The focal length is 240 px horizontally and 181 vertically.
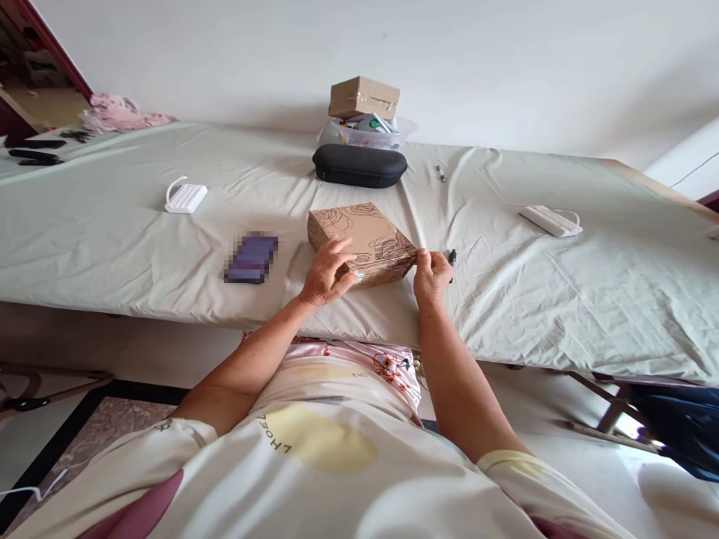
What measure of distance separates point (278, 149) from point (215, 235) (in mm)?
664

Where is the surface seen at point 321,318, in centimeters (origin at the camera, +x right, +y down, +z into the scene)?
(-7.1, 11.8, 41.8)

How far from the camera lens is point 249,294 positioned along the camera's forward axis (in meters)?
0.423

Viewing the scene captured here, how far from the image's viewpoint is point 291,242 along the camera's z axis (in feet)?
1.763

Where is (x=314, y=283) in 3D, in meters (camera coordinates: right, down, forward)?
(-0.077, 0.032, 0.388)

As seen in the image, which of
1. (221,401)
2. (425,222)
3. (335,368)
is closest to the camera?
(221,401)

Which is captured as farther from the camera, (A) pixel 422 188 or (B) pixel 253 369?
(A) pixel 422 188

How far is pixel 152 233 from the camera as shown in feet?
1.628

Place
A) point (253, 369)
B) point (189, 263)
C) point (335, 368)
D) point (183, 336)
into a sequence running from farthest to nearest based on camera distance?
point (183, 336) > point (189, 263) > point (335, 368) > point (253, 369)

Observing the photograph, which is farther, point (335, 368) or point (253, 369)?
point (335, 368)

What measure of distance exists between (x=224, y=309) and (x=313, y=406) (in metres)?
0.268

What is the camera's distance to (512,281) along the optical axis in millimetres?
569

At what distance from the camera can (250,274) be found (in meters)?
0.444

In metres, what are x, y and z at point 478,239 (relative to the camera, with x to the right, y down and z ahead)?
(0.294, -0.100, 0.655)

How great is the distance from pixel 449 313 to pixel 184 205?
0.693 meters

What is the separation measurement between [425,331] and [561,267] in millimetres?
443

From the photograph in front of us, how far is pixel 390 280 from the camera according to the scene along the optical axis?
518mm

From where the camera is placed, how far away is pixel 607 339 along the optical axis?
1.675 feet

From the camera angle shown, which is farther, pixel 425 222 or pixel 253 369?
pixel 425 222

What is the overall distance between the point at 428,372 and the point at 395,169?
0.700 meters

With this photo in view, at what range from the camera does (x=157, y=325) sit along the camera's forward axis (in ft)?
2.557

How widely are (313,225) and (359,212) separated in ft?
0.306

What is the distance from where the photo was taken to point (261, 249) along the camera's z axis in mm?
522
